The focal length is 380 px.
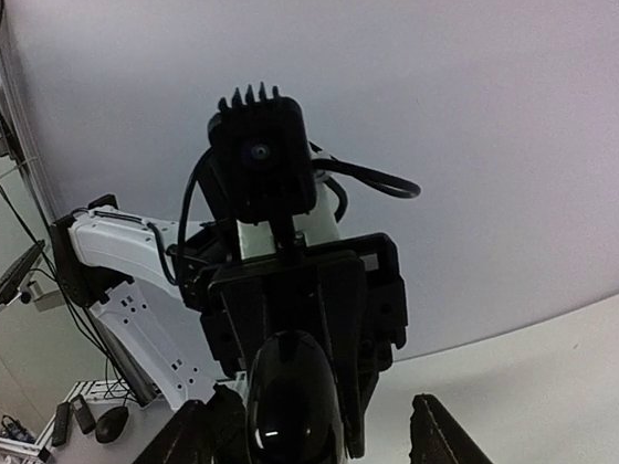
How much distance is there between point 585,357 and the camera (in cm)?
50.0

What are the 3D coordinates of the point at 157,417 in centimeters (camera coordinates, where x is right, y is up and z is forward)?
(-31.0, -37.8, 67.2)

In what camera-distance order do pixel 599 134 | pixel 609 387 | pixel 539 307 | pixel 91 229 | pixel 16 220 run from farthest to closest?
pixel 16 220, pixel 539 307, pixel 599 134, pixel 609 387, pixel 91 229

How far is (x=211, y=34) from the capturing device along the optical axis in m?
0.483

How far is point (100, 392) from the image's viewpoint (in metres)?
0.783

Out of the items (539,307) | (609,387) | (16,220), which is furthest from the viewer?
(16,220)

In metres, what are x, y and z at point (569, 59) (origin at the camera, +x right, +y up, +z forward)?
(0.403, 0.267, 0.451)

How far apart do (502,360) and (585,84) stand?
48.3 centimetres

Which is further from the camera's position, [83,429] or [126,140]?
[83,429]

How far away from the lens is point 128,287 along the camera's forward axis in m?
0.446

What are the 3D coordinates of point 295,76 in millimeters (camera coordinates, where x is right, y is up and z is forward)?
(-20, 216, 501)

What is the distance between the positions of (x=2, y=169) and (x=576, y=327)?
3.679 ft

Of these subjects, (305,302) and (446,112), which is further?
(446,112)

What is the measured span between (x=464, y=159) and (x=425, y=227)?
121 mm

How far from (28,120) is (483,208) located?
31.49 inches

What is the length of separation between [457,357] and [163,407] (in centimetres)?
59.2

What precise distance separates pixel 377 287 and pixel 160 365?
1.212 feet

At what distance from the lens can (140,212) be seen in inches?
23.33

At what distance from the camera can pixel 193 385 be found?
461mm

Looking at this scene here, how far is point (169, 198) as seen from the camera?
1.905ft

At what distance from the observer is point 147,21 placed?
0.476m

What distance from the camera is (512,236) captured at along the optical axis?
0.567 m

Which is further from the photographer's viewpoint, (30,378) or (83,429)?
(30,378)
